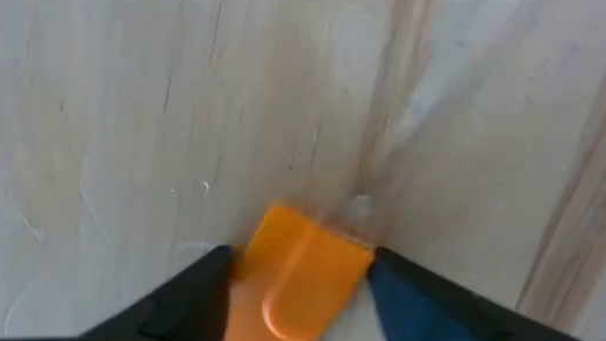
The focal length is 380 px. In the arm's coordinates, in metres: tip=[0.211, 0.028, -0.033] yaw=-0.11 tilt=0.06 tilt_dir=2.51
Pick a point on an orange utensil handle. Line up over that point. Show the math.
Orange utensil handle: at (293, 293)
Going straight down, the gripper lands at: (302, 262)
Offset right in the image ≈ -0.003 m
Offset up in the image ≈ -0.004 m
Image right, in the arm's axes = (cos(yaw), sin(yaw)) = (cos(-0.11), sin(-0.11)) = (0.994, -0.110)
Image up, in the arm's axes = (-sin(yaw), cos(yaw)) = (0.110, 0.994)
Move = offset right · image right + offset up · image up = -0.003 · (0.994, -0.110) + (-0.004) · (0.110, 0.994) = (-0.003, -0.004) m
Goal = tip + move = (0.211, 0.028) + (-0.003, -0.004) = (0.208, 0.024) m
Distance to move = √((-0.003)² + (-0.004)²) = 0.005 m
Already lined up (within 0.02 m)? 0.005 < 0.02, so yes
